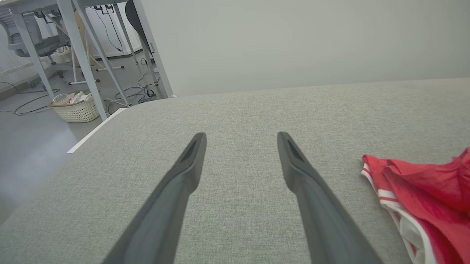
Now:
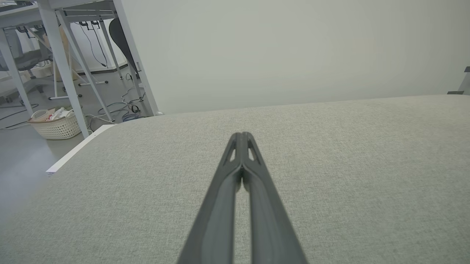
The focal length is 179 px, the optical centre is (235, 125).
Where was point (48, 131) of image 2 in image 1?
[69, 115]
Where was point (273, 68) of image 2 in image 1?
[294, 46]
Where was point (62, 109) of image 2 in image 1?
[81, 93]
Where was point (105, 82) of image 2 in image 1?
[121, 67]
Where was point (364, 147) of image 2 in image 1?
[402, 132]
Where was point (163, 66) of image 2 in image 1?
[177, 47]
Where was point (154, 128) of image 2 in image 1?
[169, 110]
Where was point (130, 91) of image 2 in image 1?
[145, 76]
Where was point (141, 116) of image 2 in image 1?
[156, 99]
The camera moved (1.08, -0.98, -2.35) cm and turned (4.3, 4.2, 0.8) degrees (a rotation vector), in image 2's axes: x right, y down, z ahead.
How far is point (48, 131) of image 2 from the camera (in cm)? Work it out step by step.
Match in image 1: (69, 115)
Lens distortion: too large to triangulate
Estimated depth ≈ 117.9 cm
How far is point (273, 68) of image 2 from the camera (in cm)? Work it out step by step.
Match in image 1: (294, 46)
Lens distortion: small
Corrected for the turn = (294, 46) rotated by (-4.3, -4.2, -0.8) degrees = (277, 62)
Disparity in y = 62 - 68 = -6 px, too small to triangulate
Estimated depth ≈ 64.2 cm
